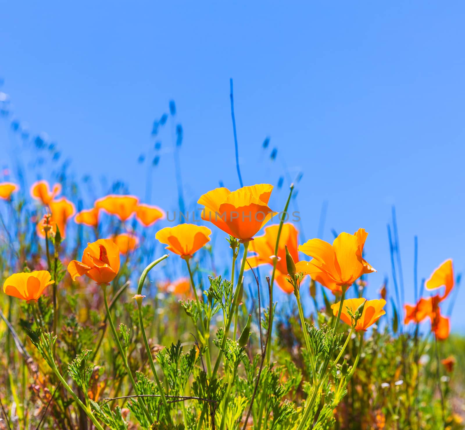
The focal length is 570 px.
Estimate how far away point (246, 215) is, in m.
0.395
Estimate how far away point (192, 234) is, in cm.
44.5
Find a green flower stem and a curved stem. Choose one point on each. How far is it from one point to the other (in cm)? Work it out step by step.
Green flower stem: pixel (275, 269), depth: about 41.4 cm
Curved stem: pixel (124, 355), depth: about 40.0 cm
Offset in the image plane: about 12.2 cm
Depth offset = 41.4 - 40.0 = 1.4 cm
Straight-line distance = sqrt(offset in the image plane^2 + depth offset^2) = sqrt(12.2^2 + 1.4^2) = 12.3 cm
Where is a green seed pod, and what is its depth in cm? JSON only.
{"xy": [245, 333], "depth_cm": 39.8}
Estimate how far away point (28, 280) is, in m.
0.422
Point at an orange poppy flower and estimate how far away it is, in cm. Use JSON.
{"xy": [336, 260], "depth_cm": 41.2}
